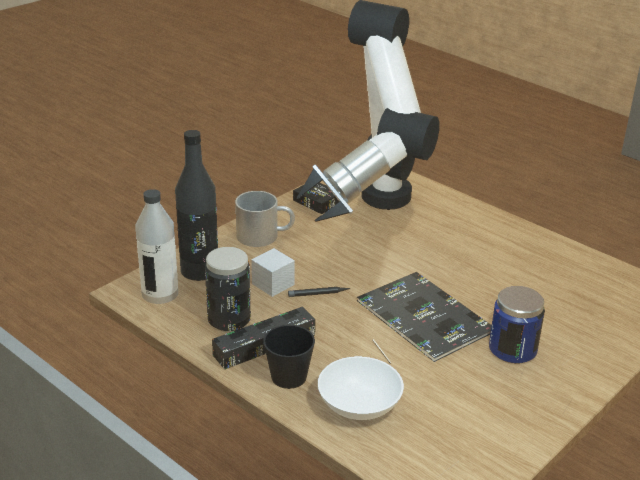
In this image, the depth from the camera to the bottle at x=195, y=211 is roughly 1.81 metres.
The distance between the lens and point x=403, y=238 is 2.04 metres.
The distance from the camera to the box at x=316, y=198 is 2.12 metres.
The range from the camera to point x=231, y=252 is 1.73 metres.
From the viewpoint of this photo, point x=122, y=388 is 2.52 metres away.
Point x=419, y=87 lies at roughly 4.19 metres from the camera.
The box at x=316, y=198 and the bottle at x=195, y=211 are 0.38 metres apart.
